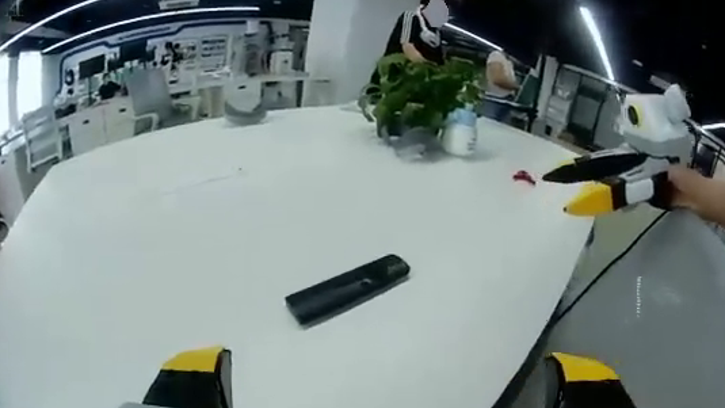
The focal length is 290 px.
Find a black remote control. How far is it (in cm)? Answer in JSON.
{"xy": [347, 290], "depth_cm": 29.7}
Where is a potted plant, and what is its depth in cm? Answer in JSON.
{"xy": [413, 95], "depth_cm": 76.0}
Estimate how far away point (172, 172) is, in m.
0.50
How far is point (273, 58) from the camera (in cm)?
273.8
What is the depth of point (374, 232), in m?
0.43
